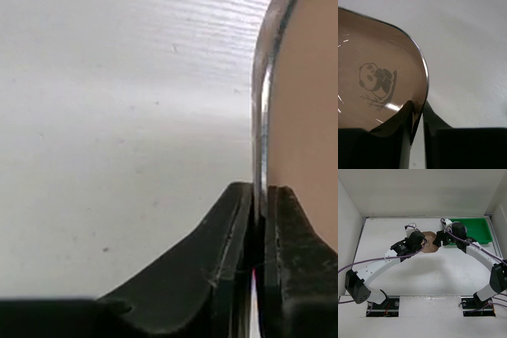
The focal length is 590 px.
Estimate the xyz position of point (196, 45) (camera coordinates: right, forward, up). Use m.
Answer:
(0.016, 0.345, 0.073)

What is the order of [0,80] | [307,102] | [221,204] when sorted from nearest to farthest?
1. [221,204]
2. [307,102]
3. [0,80]

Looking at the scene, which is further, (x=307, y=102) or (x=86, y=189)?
(x=86, y=189)

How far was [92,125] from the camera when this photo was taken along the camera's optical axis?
1.128 ft

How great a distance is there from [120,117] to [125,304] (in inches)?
10.67

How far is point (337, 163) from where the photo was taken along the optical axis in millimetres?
157

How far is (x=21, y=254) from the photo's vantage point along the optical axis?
345 millimetres

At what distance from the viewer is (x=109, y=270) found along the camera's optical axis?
34.9 cm

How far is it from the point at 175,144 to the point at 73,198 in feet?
0.210

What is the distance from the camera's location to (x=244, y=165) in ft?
1.151

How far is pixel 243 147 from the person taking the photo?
0.350 meters

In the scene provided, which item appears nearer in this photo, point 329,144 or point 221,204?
point 221,204

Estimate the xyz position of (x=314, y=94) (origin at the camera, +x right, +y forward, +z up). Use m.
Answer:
(0.038, 0.149, 0.019)

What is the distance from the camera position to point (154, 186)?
348mm

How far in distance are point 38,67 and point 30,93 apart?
1.5 cm

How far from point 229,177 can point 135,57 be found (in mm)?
89

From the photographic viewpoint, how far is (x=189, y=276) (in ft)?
0.293

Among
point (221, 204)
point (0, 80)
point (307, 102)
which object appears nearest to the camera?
point (221, 204)

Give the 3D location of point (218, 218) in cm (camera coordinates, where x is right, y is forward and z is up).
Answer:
(1.0, 11.7, -1.0)

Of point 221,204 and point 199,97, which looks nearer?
point 221,204

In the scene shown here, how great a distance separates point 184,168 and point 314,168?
19.6 centimetres

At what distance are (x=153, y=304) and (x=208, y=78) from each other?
0.279m

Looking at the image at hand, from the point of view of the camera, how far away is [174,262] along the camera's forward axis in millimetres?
96
